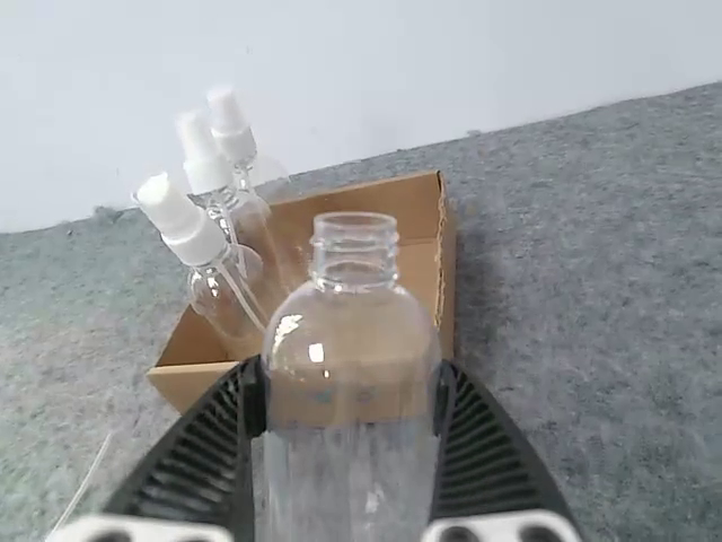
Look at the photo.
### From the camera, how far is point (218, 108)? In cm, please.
28.4 cm

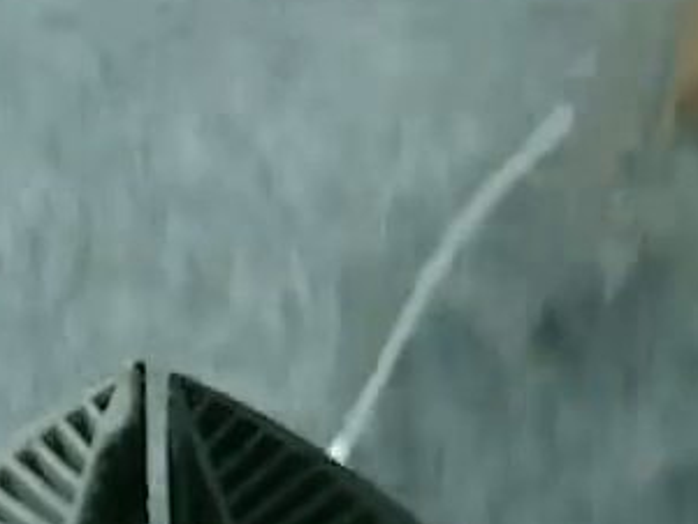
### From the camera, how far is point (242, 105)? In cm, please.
24.4 cm

